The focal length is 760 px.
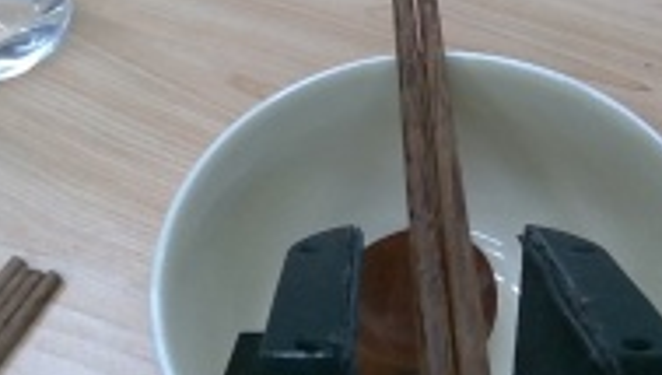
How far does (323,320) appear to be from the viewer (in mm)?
84

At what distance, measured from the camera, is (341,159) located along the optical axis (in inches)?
7.93

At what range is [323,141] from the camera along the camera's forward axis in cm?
19.6

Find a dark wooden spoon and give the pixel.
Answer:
(408, 303)

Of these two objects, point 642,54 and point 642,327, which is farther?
point 642,54

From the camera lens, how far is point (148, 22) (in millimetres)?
315

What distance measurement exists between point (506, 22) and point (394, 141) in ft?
0.40

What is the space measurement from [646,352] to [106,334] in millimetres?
187

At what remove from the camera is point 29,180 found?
269 millimetres

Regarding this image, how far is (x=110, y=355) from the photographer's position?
225mm

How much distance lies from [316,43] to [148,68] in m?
0.07

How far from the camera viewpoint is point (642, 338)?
0.250 ft

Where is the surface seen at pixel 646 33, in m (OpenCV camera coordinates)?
(0.121, -0.059, 0.290)

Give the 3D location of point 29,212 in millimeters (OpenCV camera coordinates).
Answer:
(-101, 9, 261)

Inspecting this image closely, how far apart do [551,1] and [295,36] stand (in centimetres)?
10.3

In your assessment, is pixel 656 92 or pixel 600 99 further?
pixel 656 92

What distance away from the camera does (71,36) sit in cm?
31.3
